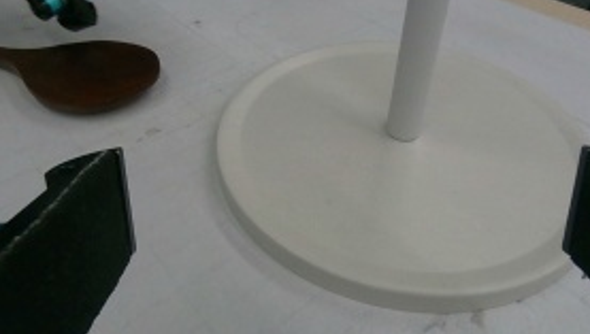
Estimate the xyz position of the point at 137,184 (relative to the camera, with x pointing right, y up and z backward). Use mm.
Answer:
(-82, -9, -243)

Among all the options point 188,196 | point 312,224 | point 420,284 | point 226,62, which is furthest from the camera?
point 226,62

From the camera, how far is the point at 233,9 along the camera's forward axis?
401 millimetres

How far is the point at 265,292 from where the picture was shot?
0.642 feet

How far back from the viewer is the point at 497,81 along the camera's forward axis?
0.293 m

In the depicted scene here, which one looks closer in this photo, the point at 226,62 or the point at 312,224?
the point at 312,224

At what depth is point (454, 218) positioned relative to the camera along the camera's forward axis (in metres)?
0.211

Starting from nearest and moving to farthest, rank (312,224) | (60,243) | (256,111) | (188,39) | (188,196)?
(60,243) → (312,224) → (188,196) → (256,111) → (188,39)

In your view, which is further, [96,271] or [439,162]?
[439,162]

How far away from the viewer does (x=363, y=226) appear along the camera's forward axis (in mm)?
208

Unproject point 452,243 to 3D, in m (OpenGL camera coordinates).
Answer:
(0.068, -0.033, -0.200)

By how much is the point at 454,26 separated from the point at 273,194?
248 mm

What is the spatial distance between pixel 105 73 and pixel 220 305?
0.628 feet

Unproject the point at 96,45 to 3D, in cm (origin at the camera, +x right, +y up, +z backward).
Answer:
(-14.5, 8.9, -33.5)

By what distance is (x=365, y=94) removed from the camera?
28.4 centimetres

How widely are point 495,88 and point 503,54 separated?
0.074 m

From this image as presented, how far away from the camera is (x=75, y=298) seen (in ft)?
0.234

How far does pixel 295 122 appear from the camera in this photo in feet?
0.865

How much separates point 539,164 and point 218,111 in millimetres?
185

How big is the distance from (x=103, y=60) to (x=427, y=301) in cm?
26.2

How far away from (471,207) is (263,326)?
10.9cm

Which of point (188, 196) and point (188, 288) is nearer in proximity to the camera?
point (188, 288)

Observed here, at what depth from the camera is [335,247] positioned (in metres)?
0.199
